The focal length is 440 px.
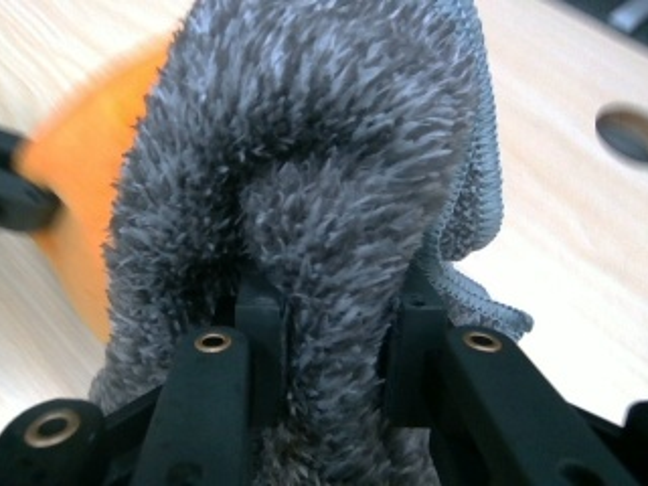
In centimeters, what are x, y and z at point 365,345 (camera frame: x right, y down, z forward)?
(0.7, 1.8, 7.8)

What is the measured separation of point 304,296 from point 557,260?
210 millimetres

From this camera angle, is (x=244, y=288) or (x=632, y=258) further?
(x=632, y=258)

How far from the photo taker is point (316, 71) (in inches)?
2.69

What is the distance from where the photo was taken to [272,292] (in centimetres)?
7.8

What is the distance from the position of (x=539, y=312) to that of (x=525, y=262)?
0.03 m

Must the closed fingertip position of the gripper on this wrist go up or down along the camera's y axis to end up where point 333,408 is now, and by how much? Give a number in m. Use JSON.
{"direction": "down", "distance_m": 0.021}

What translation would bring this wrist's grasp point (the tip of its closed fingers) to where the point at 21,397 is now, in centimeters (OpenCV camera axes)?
(-12.7, 5.8, 6.2)

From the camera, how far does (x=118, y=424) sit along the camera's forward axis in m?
0.06

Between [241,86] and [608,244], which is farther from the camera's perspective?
[608,244]

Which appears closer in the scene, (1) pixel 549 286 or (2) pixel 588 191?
(1) pixel 549 286

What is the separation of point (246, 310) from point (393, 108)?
0.04 m

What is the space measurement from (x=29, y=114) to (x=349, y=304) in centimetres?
25.6

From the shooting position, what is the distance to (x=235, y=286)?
8.8 cm

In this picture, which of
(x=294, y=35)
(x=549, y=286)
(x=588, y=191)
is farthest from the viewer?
(x=588, y=191)

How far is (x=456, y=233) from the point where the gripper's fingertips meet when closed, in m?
0.04

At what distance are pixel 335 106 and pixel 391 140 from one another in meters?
0.01

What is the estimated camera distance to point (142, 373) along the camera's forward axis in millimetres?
88

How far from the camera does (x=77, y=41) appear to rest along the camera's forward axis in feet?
0.89

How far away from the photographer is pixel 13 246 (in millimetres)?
203

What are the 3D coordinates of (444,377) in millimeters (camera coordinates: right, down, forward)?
(19, 22, 72)

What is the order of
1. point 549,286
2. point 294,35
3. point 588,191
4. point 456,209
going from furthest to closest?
point 588,191
point 549,286
point 456,209
point 294,35

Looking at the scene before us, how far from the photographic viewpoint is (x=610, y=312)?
23.5 cm

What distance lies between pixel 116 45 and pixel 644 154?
13.39 inches

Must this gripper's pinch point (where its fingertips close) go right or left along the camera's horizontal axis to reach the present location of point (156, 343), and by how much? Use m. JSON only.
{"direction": "left", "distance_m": 0.032}

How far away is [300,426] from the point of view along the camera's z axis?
8.1 cm

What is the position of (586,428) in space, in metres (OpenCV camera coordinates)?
(0.031, 0.022, 0.054)
